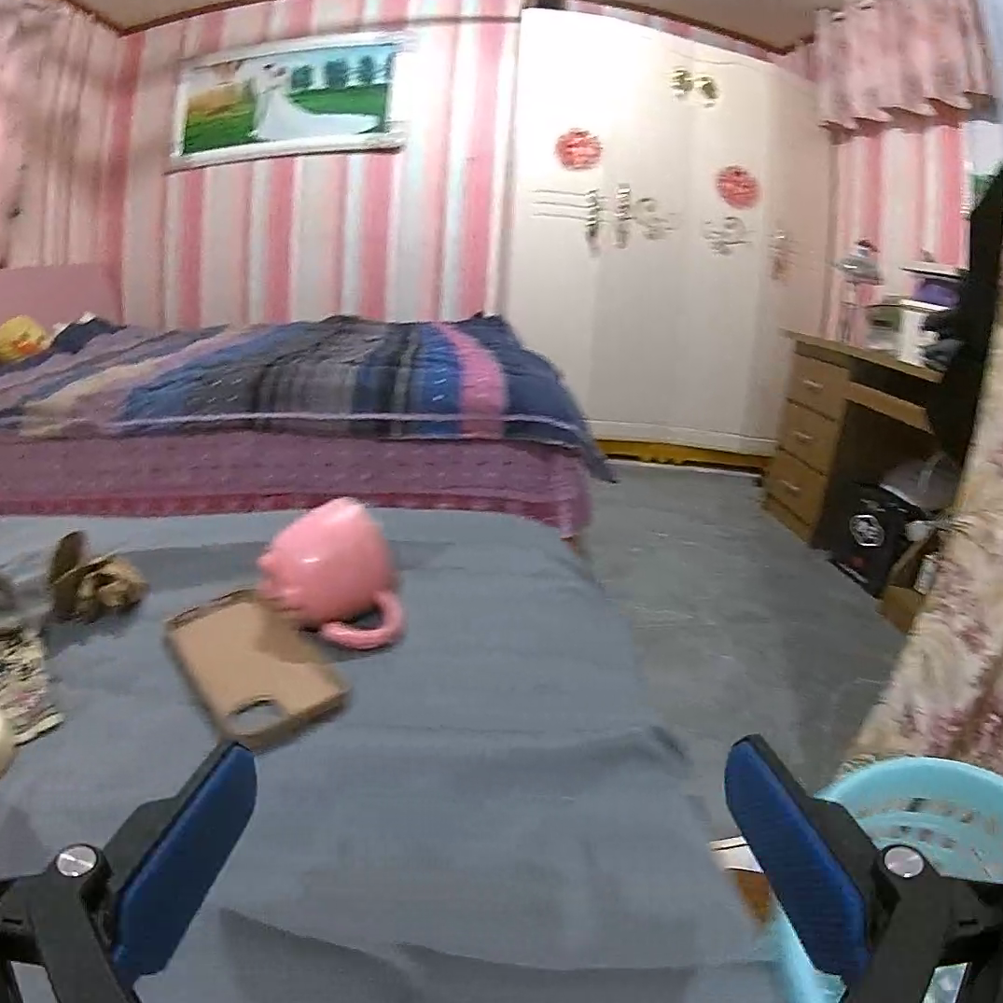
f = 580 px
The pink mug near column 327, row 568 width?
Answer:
My estimate is 7.8 cm.
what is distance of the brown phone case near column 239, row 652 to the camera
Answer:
Around 33.9 cm.
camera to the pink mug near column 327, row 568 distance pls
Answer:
It's roughly 35.2 cm from the lens.
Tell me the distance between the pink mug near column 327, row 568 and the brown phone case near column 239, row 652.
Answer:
I get 7.9 cm.
